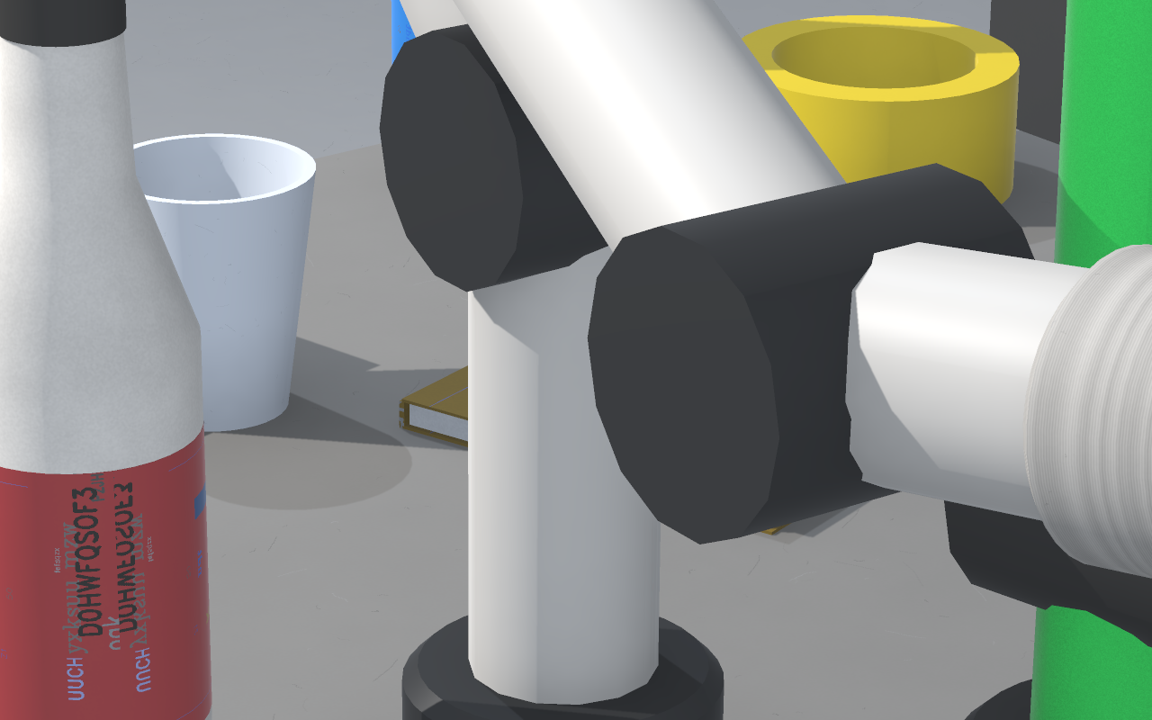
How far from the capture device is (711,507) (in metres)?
0.756

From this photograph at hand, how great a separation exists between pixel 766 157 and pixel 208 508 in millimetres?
427

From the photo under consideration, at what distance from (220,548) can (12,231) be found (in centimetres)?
26.0

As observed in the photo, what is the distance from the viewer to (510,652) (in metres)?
0.980

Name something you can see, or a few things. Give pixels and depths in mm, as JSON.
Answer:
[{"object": "cup", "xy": [235, 259], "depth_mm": 1204}]

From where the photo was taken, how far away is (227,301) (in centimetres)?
121.0

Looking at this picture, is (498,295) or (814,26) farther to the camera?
(814,26)

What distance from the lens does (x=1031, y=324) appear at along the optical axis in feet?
2.348

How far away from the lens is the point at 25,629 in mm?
928

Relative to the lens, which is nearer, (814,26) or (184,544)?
(184,544)

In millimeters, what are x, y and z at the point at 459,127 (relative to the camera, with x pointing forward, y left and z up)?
(925, 27, 55)

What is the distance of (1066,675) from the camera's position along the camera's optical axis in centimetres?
94.0

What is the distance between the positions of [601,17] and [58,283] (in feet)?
0.508

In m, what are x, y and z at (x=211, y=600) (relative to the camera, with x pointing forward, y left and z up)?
(1.116, 0.104, -0.069)

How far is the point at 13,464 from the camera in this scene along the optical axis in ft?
2.996

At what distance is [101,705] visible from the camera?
0.934 m

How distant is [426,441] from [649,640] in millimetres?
250

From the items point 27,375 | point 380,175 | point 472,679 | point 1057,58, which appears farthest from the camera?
point 1057,58
